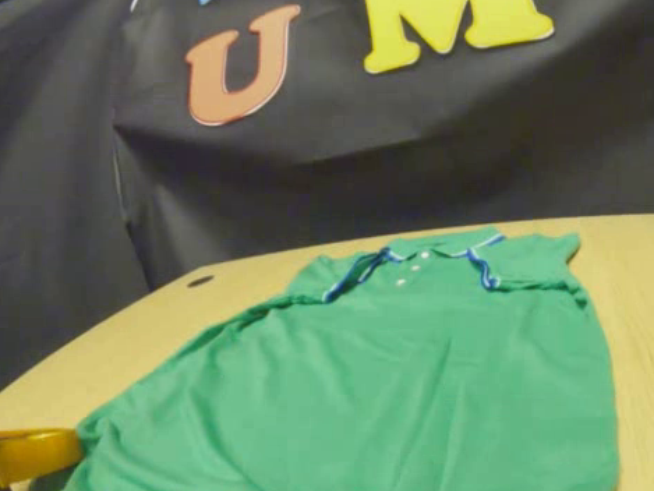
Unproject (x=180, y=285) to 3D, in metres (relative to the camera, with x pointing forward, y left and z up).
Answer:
(0.900, 0.311, -0.073)

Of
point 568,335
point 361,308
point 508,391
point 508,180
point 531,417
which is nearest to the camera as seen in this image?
point 531,417

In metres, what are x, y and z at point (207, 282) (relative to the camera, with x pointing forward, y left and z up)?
(0.829, 0.230, -0.065)

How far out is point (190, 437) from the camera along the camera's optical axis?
0.949 ft

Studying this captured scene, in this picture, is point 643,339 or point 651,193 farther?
point 651,193

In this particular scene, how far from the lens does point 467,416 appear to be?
8.90 inches

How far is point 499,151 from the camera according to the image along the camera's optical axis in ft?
2.289

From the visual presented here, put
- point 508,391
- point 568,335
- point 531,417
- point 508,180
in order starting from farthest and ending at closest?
1. point 508,180
2. point 568,335
3. point 508,391
4. point 531,417

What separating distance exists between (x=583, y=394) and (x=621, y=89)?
603 millimetres

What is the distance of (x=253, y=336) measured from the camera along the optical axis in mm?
442

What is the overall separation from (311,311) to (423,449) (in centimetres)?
27.2

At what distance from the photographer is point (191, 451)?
0.890 feet

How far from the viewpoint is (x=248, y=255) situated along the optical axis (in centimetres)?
103.2

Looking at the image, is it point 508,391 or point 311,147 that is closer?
point 508,391

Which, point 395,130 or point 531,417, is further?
point 395,130

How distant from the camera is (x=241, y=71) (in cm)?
94.3

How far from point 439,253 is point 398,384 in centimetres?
29.9

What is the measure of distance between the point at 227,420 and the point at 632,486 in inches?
10.58

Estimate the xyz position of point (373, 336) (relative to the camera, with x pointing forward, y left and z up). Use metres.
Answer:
(0.369, -0.038, -0.087)

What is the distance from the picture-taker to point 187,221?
1.100 m

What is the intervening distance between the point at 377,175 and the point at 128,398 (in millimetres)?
599

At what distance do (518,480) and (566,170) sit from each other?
626 mm

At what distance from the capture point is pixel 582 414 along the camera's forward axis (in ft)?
0.629
